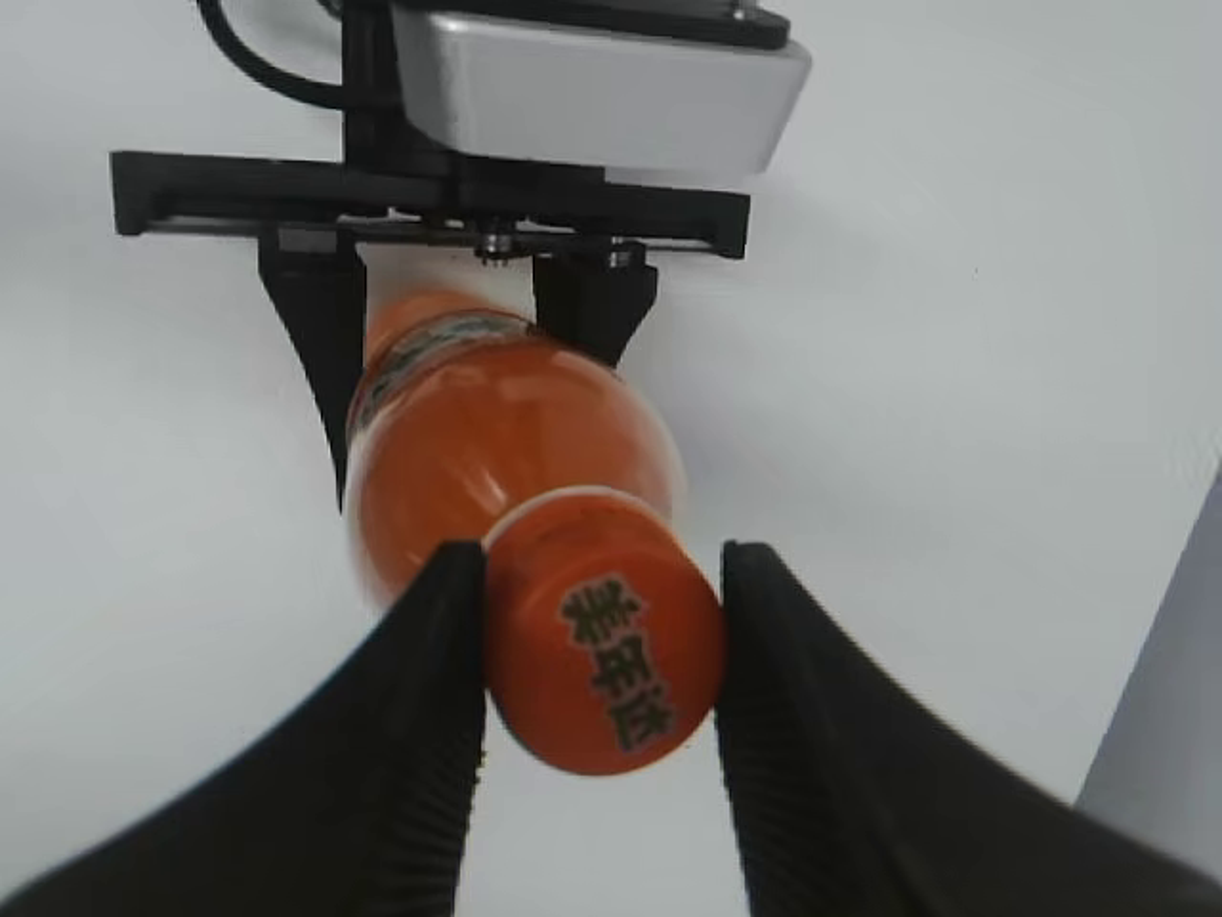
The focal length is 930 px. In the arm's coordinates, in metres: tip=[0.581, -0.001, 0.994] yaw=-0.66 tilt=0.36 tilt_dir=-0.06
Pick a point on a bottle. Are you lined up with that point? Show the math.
Bottle: at (499, 449)
Spot straight below the gripper: (606, 619)
Offset right in the image ~ -0.008 m
Offset up in the image ~ 0.017 m
Image right, in the arm's axes = (cos(yaw), sin(yaw)) = (cos(-0.66), sin(-0.66)) = (0.790, -0.613)
Image up, in the arm's axes = (-sin(yaw), cos(yaw)) = (0.613, 0.790)
Move = offset right * image right + offset up * image up = -0.008 * (0.790, -0.613) + 0.017 * (0.613, 0.790) = (0.004, 0.018) m
Goal = tip + move = (0.581, -0.001) + (0.004, 0.018) = (0.585, 0.017) m
Length of the move = sqrt(0.004**2 + 0.018**2) = 0.018 m
Lined up (within 0.02 m)? 0.018 < 0.02, so yes
